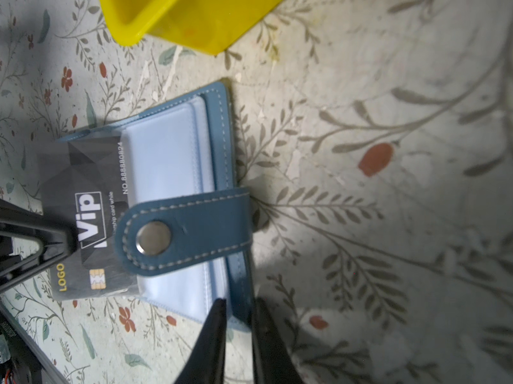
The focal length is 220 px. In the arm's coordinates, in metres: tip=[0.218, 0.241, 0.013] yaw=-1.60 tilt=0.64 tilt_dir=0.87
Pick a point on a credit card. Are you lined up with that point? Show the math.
Credit card: pixel (89, 186)
Spot straight below the gripper: (242, 311)
Offset right in the image ≈ -0.092 m
Offset up in the image ≈ 0.049 m
Image right, in the arm's axes = (cos(yaw), sin(yaw)) = (cos(-1.60), sin(-1.60)) = (-0.029, -1.000)
Image up, in the arm's axes = (-sin(yaw), cos(yaw)) = (1.000, -0.029)
Move = offset right × image right + offset up × image up = -0.092 × (-0.029, -1.000) + 0.049 × (1.000, -0.029) = (0.052, 0.091) m
Target = tip + move = (0.218, 0.241) + (0.052, 0.091) = (0.270, 0.332) m
Length of the move = √(0.052² + 0.091²) = 0.105 m
Lined up (within 0.02 m)? 0.105 ≥ 0.02, so no
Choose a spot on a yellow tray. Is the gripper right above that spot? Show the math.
Yellow tray: pixel (196, 26)
Spot straight below the gripper: (242, 311)
Offset right in the image ≈ -0.003 m
Offset up in the image ≈ 0.100 m
Image right, in the arm's axes = (cos(yaw), sin(yaw)) = (cos(-1.60), sin(-1.60)) = (-0.029, -1.000)
Image up, in the arm's axes = (-sin(yaw), cos(yaw)) = (1.000, -0.029)
Move = offset right × image right + offset up × image up = -0.003 × (-0.029, -1.000) + 0.100 × (1.000, -0.029) = (0.100, 0.000) m
Target = tip + move = (0.218, 0.241) + (0.100, 0.000) = (0.318, 0.241) m
Length of the move = √(0.100² + 0.000²) = 0.100 m
Lined up (within 0.02 m)? 0.100 ≥ 0.02, so no
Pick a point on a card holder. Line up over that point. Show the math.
Card holder: pixel (222, 133)
Spot straight below the gripper: (242, 311)
Offset right in the image ≈ -0.009 m
Offset up in the image ≈ 0.073 m
Image right, in the arm's axes = (cos(yaw), sin(yaw)) = (cos(-1.60), sin(-1.60)) = (-0.029, -1.000)
Image up, in the arm's axes = (-sin(yaw), cos(yaw)) = (1.000, -0.029)
Move = offset right × image right + offset up × image up = -0.009 × (-0.029, -1.000) + 0.073 × (1.000, -0.029) = (0.073, 0.007) m
Target = tip + move = (0.218, 0.241) + (0.073, 0.007) = (0.291, 0.248) m
Length of the move = √(0.073² + 0.007²) = 0.073 m
Lined up to begin with (within 0.02 m)? 0.073 ≥ 0.02, so no
